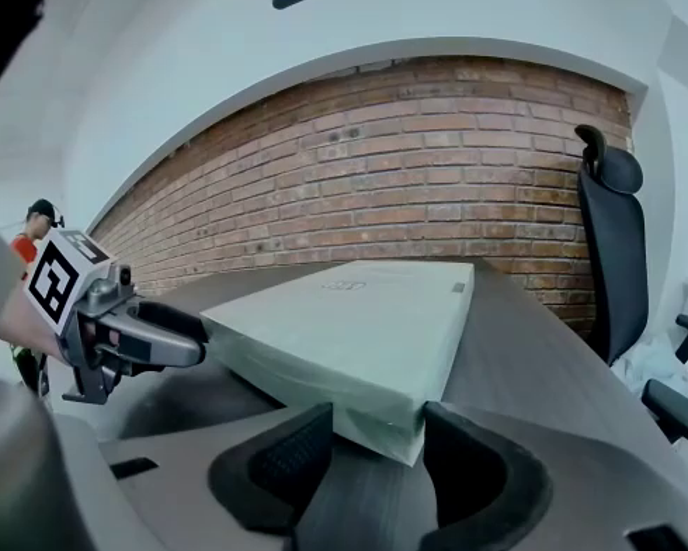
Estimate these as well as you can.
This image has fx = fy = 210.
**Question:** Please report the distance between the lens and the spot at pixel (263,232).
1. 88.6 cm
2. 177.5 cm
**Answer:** 1.

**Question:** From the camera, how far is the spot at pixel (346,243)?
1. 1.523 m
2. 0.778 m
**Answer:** 2.

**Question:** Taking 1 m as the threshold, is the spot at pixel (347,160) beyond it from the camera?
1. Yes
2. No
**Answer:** 2.

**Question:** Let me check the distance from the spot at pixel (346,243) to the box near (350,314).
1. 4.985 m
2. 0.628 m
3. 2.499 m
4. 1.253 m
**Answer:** 2.

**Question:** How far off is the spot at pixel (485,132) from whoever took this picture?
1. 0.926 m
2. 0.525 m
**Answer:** 2.

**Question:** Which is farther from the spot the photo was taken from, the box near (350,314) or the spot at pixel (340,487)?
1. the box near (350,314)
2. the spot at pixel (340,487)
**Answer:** 1.

